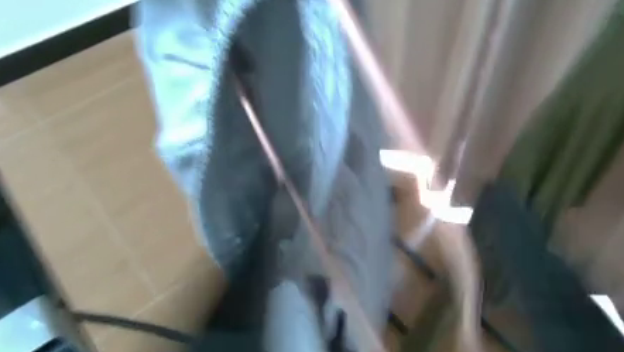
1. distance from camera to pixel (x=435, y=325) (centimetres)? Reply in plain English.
From the lens, pixel (x=435, y=325) is about 105.3 cm away.
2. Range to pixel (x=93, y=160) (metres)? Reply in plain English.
Pixel (x=93, y=160) has a depth from the camera of 1.459 m.
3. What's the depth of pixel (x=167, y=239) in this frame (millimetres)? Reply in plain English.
The camera is separated from pixel (x=167, y=239) by 1269 mm.
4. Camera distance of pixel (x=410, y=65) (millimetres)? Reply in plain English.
The distance between the lens and pixel (x=410, y=65) is 1074 mm.
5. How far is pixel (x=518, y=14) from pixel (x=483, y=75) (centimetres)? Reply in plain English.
Taking depth into account, pixel (x=518, y=14) and pixel (x=483, y=75) are 16.5 cm apart.
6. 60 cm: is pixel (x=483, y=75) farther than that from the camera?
yes
